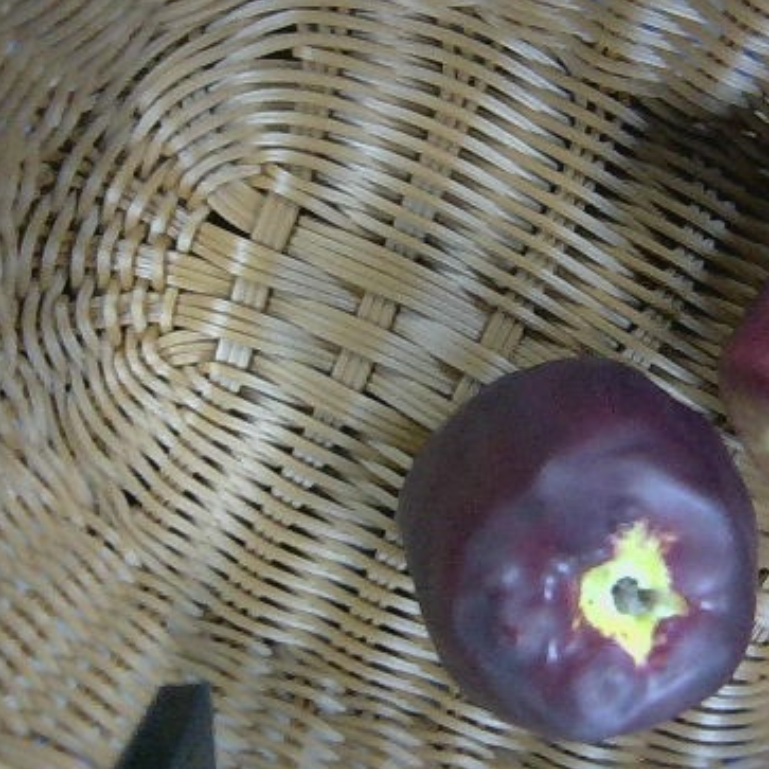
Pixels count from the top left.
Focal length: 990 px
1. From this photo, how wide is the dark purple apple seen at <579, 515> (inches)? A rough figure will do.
About 3 inches
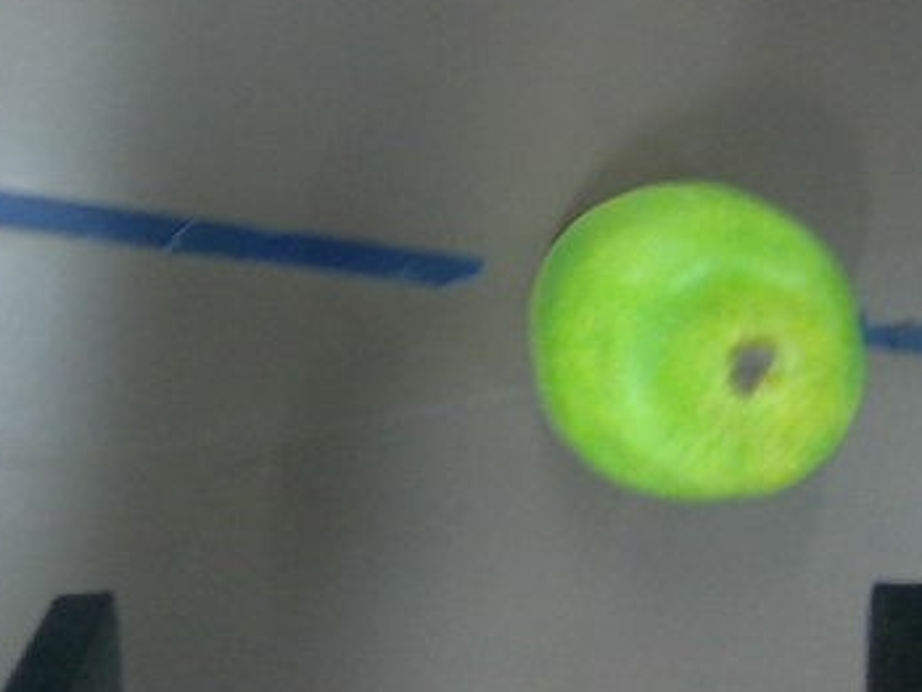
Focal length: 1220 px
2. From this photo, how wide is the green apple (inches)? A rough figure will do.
About 3 inches
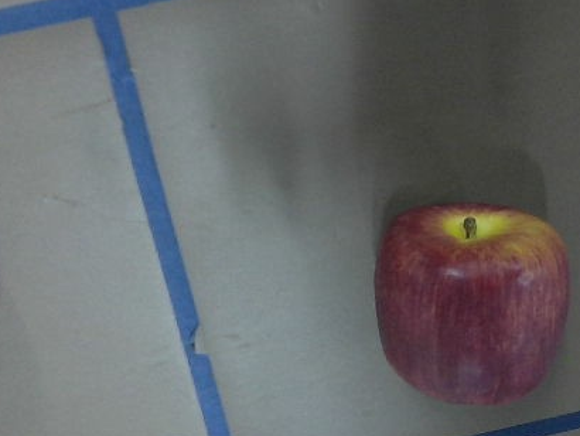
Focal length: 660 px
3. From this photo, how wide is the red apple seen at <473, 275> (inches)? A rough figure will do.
About 3 inches
